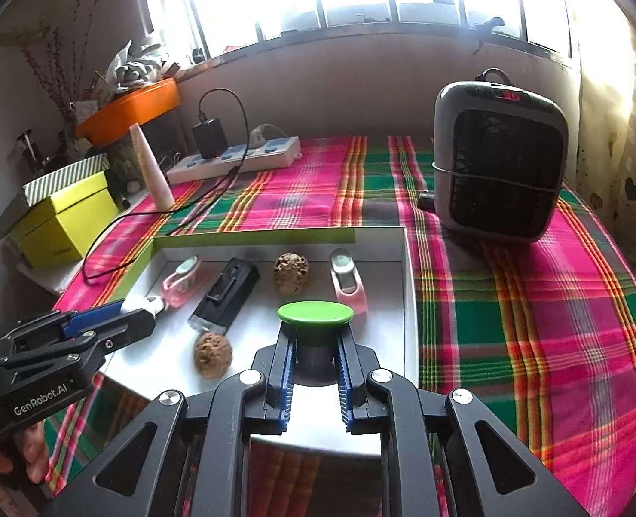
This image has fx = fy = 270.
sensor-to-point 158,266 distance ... 24.0 centimetres
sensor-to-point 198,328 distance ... 16.9 centimetres
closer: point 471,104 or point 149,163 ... point 471,104
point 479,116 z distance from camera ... 14.0 centimetres
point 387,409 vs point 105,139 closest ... point 387,409
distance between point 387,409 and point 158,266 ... 25.7 centimetres
